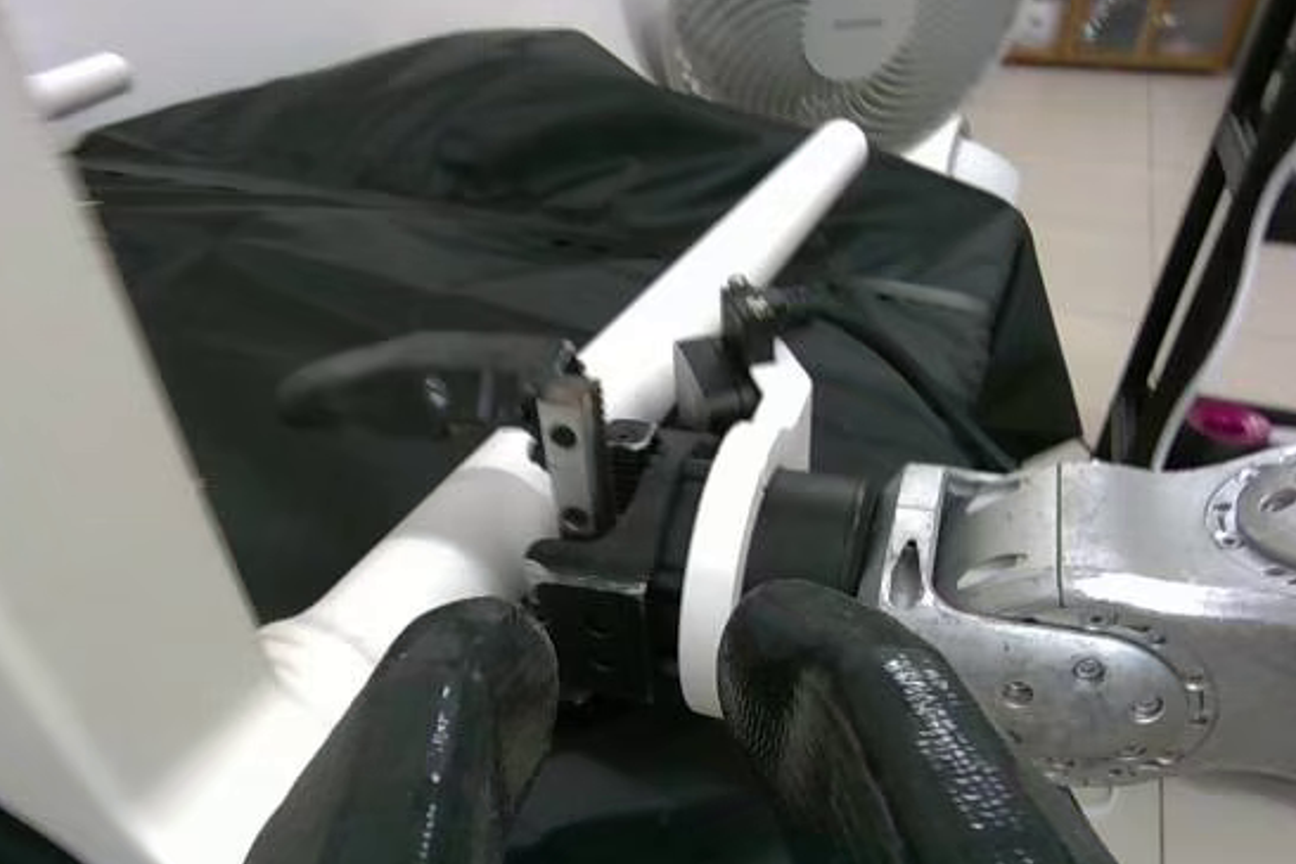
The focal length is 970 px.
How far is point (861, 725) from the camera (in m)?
0.07
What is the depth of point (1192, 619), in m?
0.17
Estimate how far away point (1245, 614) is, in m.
0.16
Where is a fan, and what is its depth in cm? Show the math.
Location: (880, 46)
Endpoints: (666, 55), (996, 55)
Size in pixels = 996 - 666 = 330 px
Actual size ~ 20.7 cm
Depth = focal length * actual size / size in pixels = 970 * 20.7 / 330 = 60.8 cm
